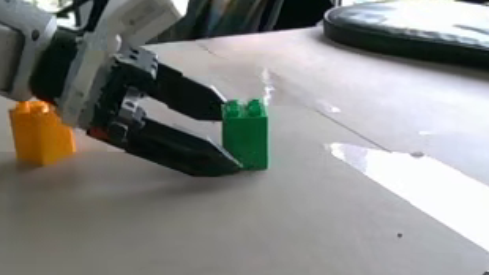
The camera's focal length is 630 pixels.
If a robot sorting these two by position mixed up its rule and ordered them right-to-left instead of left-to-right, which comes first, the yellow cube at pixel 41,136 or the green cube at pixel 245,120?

the green cube

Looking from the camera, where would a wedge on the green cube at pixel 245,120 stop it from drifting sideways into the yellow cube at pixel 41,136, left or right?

left

